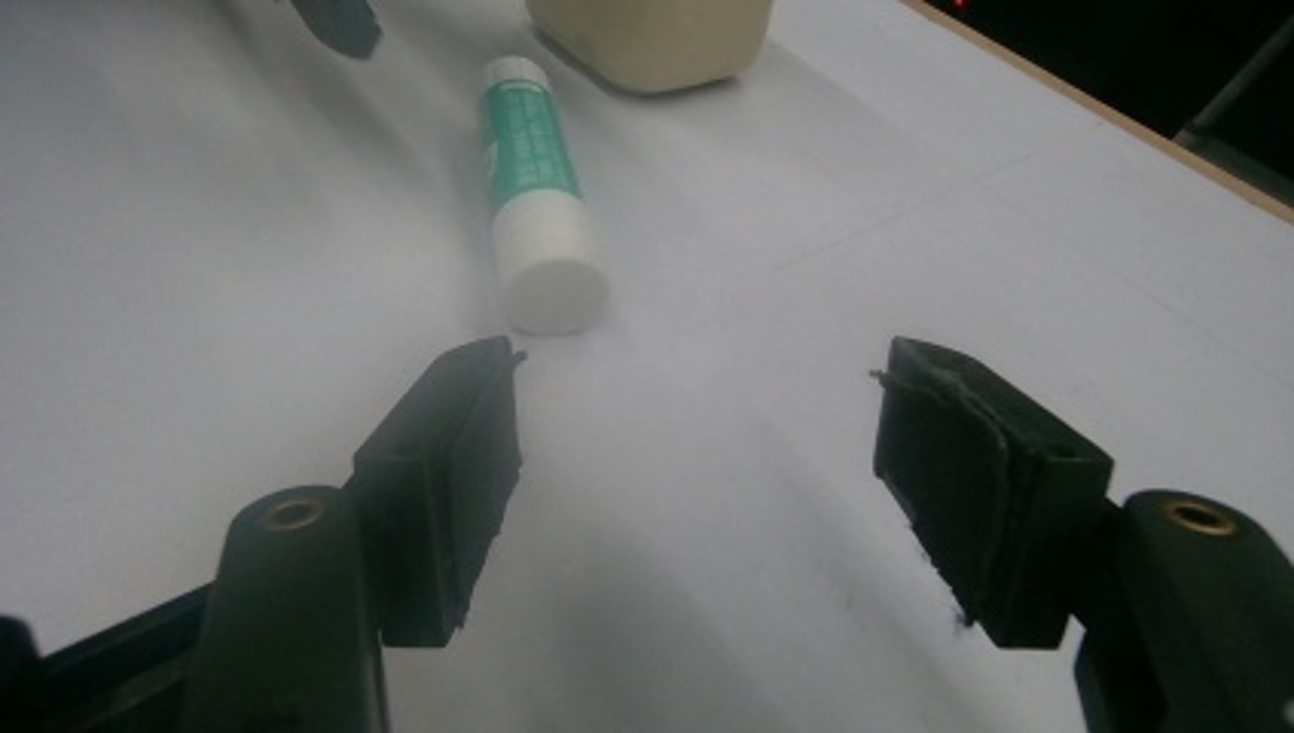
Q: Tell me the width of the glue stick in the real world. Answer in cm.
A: 2.1
